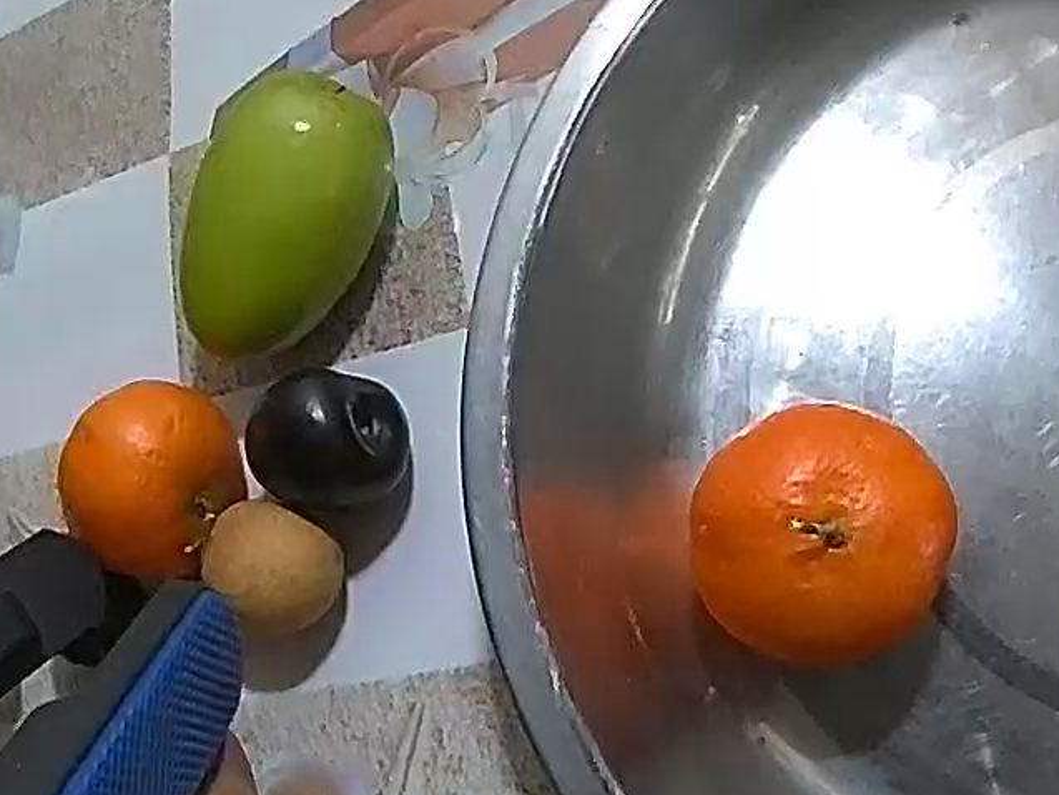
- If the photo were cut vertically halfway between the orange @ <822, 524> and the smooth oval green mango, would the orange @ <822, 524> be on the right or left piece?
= right
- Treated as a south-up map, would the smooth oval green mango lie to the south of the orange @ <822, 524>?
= yes
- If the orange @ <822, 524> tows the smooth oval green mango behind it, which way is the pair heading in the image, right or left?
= right
